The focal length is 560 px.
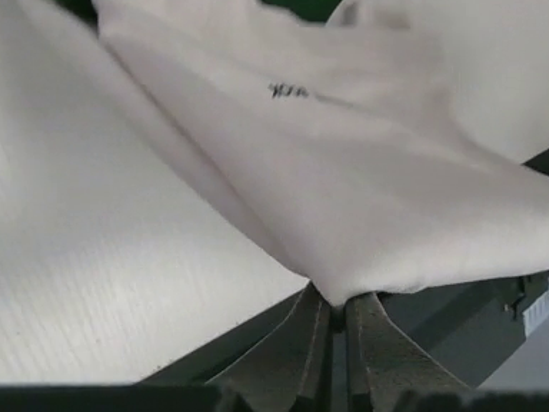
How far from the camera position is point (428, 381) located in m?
0.08

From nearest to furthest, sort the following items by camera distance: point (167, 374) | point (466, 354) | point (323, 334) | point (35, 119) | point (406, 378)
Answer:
point (406, 378) < point (323, 334) < point (35, 119) < point (167, 374) < point (466, 354)

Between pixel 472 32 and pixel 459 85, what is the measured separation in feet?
0.14

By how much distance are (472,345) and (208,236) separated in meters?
0.27

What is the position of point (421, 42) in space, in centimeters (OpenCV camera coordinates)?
(10.2, -11.6, 39.3)

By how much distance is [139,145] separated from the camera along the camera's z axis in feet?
0.94

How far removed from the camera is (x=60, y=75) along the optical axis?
264 mm

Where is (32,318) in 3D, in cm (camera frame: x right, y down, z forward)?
(-10.9, 5.1, 26.5)

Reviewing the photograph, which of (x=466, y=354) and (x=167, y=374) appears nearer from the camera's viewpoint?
(x=167, y=374)

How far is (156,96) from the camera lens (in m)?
0.18

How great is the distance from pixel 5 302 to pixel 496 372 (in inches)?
16.13

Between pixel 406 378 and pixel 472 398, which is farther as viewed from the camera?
pixel 406 378

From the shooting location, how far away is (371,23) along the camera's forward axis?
1.202ft

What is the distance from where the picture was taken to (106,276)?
0.28 metres

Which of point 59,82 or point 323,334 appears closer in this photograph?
point 323,334

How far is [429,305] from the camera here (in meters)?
0.43

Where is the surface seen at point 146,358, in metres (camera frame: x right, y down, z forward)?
(-0.067, 0.079, 0.299)

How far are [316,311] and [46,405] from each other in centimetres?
8.1

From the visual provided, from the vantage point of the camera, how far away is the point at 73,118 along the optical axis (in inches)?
10.59

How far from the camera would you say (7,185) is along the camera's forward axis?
255 millimetres

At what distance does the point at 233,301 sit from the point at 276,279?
0.101 feet

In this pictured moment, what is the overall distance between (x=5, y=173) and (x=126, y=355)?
10.5 cm

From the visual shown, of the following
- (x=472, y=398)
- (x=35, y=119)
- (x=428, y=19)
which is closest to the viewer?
(x=472, y=398)
